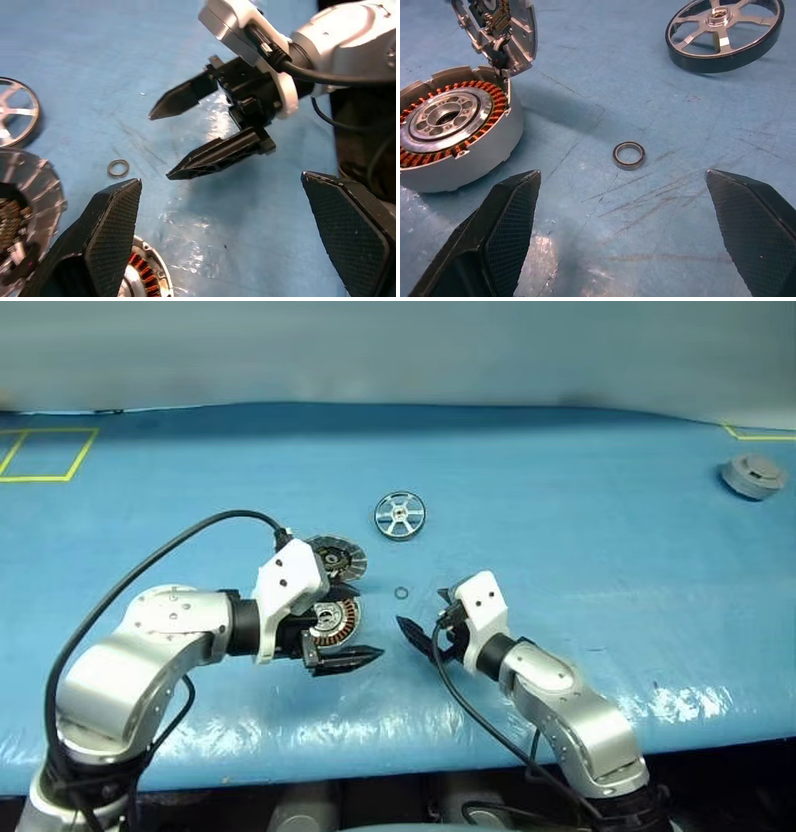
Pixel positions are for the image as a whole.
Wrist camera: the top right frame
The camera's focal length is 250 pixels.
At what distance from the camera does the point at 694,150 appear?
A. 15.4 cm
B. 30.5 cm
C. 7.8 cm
A

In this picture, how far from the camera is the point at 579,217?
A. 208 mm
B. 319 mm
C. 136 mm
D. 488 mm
C

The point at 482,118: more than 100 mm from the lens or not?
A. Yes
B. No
A

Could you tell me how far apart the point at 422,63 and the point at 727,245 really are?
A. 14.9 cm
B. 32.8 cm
B

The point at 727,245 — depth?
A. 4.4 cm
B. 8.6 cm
B

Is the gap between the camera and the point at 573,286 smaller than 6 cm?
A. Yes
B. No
B

